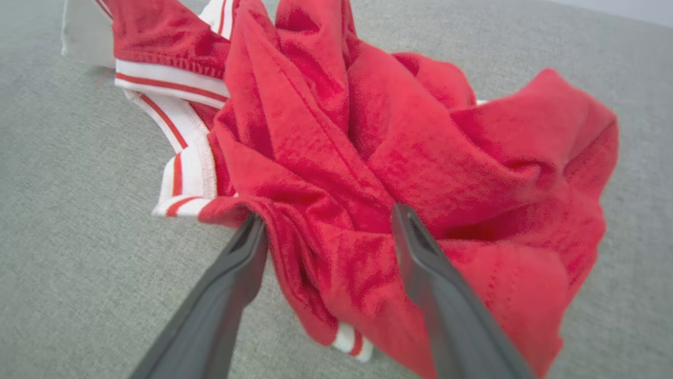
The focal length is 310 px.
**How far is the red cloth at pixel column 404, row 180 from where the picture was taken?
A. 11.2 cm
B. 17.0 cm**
A. 11.2 cm

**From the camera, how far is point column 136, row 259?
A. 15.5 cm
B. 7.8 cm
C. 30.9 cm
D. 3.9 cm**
A. 15.5 cm

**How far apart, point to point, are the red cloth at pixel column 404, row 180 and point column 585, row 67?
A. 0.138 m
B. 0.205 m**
B. 0.205 m

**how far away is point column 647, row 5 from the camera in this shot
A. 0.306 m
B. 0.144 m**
A. 0.306 m

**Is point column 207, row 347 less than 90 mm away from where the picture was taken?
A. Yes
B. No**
A. Yes

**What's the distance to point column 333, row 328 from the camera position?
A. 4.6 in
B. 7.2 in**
A. 4.6 in

